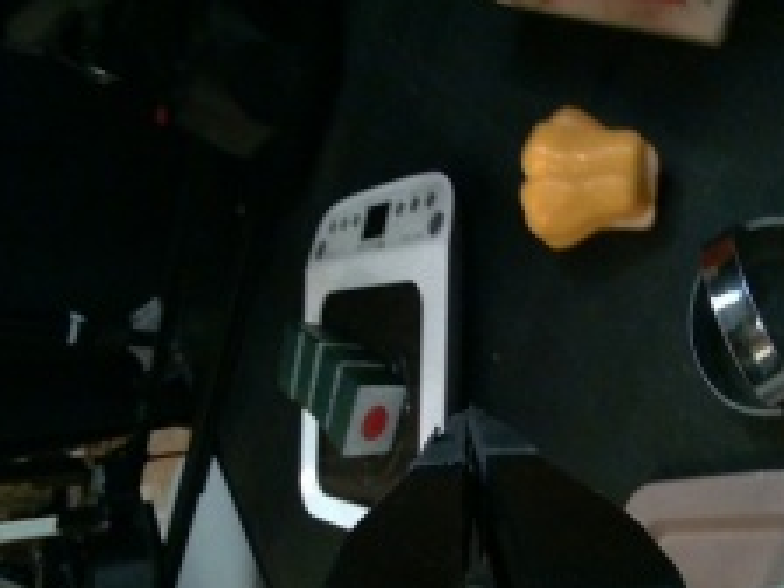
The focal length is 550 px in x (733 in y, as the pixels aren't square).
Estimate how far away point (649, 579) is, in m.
0.074
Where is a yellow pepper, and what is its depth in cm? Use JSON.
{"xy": [586, 176], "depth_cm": 26.2}
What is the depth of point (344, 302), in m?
0.412
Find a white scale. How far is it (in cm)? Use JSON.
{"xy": [372, 253], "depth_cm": 39.1}
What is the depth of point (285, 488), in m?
0.516
